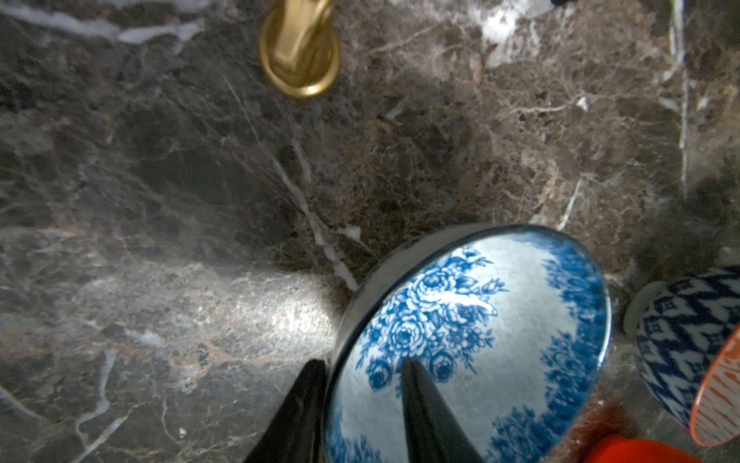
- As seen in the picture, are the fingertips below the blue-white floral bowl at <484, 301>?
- Yes.
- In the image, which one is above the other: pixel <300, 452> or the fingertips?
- In the image, the fingertips are above pixel <300, 452>.
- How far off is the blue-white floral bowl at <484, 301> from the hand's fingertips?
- Distance is 2.7 inches.
